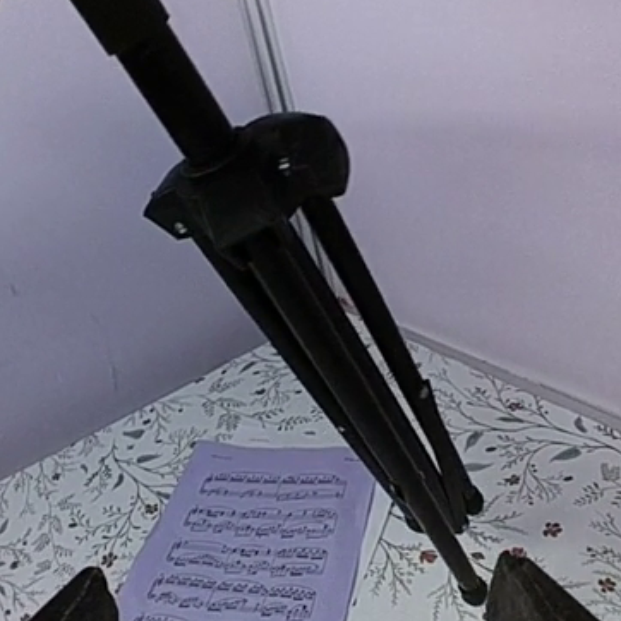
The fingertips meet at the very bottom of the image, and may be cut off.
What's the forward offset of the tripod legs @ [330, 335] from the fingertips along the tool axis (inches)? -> Approximately 4.3 in.
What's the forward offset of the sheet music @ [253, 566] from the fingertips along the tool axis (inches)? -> Approximately 10.7 in.
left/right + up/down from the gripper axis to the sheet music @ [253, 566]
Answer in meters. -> 0.039 m left / 0.334 m down.
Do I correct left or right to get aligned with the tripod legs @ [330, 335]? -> Right.
